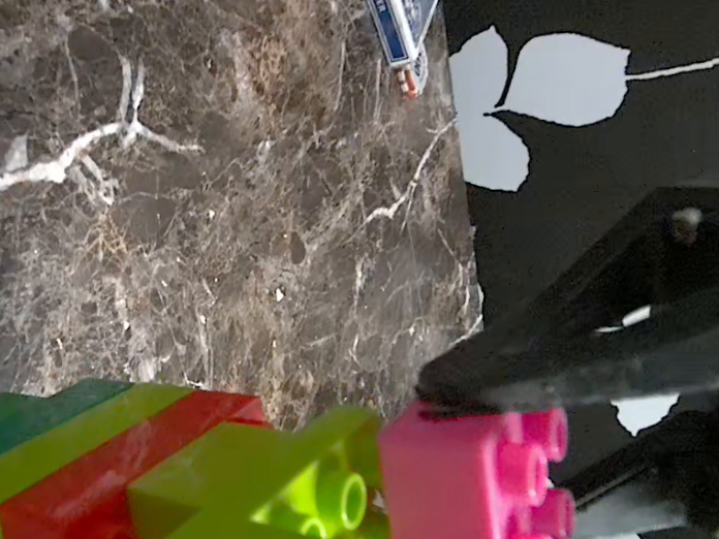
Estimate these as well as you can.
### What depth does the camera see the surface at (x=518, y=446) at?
I'd say 5.1 inches.

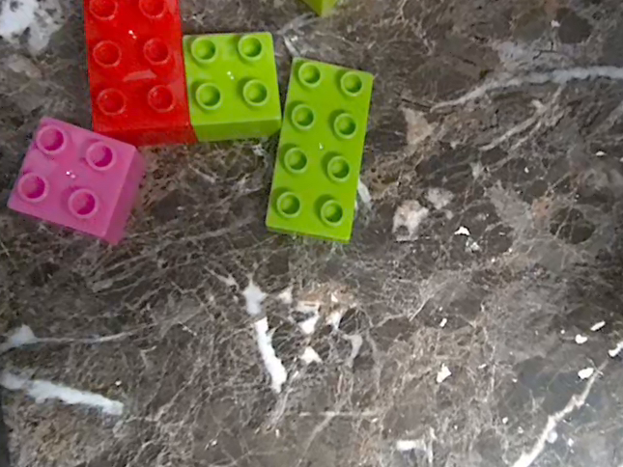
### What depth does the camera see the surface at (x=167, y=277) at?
I'd say 10.0 inches.

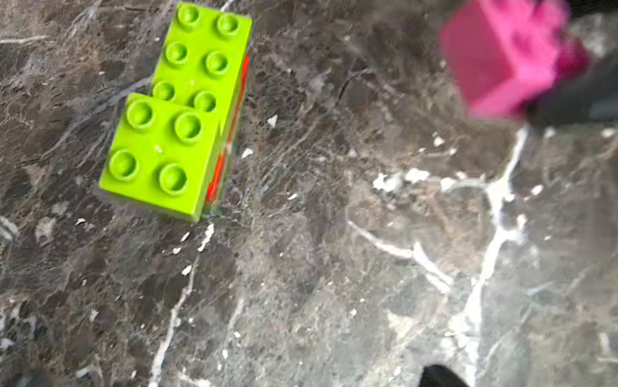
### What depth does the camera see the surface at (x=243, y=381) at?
I'd say 10.0 inches.

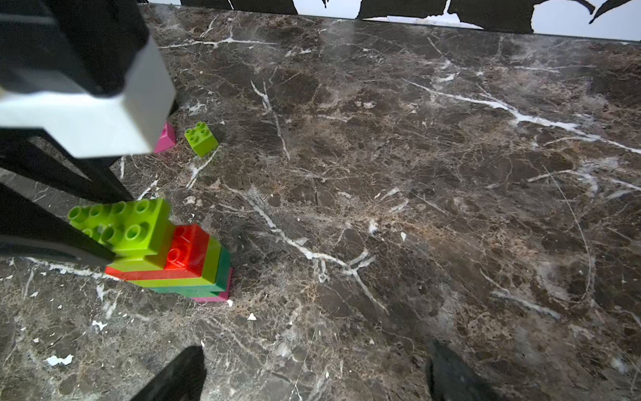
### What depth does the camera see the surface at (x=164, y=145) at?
I'd say 14.4 inches.

